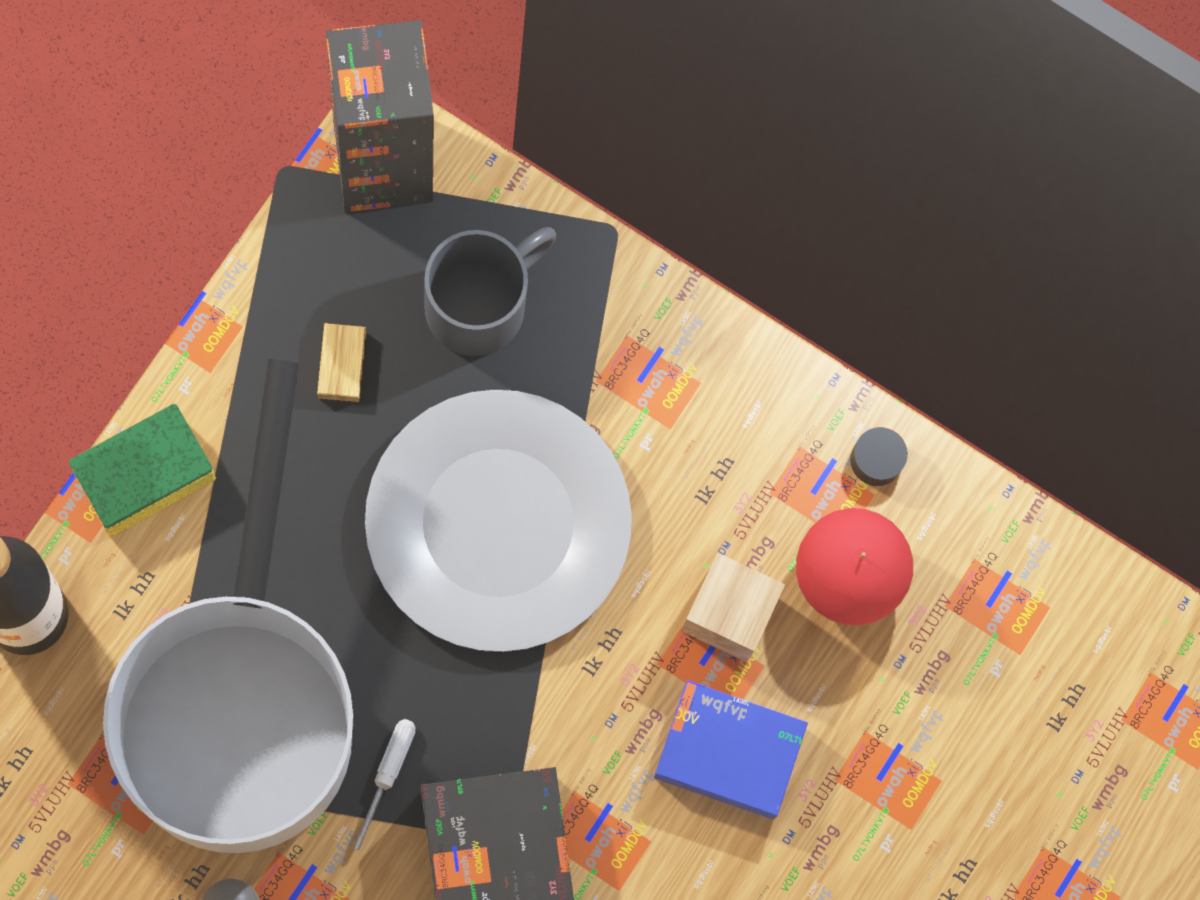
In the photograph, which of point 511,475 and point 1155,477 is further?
point 1155,477

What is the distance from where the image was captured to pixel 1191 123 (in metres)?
2.32

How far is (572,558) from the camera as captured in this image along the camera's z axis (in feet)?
7.66

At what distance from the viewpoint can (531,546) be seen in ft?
7.66

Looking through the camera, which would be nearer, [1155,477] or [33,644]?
[33,644]

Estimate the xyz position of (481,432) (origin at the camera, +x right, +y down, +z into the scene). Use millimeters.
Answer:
(-86, -13, 2347)

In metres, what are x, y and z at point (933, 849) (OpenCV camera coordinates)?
(0.239, 0.286, 2.309)

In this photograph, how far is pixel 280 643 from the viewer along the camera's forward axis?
231.0 cm

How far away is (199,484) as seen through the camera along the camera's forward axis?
2.32 meters

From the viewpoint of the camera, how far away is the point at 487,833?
2252 mm

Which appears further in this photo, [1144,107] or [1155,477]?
[1155,477]

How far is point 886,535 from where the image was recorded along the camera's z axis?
7.492 ft

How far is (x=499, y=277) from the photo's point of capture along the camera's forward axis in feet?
7.80

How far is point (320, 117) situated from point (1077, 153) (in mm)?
1091

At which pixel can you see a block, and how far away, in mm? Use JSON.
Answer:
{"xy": [733, 607], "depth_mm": 2285}

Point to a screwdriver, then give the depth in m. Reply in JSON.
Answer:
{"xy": [389, 769], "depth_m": 2.286}

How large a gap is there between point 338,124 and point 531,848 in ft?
1.70

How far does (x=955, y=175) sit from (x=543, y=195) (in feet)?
1.46

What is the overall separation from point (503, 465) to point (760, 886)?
1.166 feet
